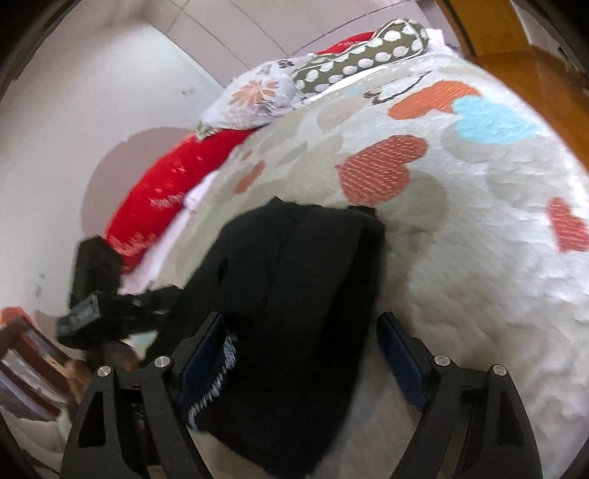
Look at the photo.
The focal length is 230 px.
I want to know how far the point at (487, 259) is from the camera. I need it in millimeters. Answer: About 88 mm.
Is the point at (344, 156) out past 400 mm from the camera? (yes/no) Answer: No.
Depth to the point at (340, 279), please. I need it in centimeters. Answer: It's 11.3 cm away.
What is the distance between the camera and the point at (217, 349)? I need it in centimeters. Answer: Estimated at 9.9 cm.
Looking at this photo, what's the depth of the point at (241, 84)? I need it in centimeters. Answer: Its depth is about 65.8 cm.
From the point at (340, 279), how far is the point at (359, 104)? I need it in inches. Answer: Roughly 12.3 in in a straight line.
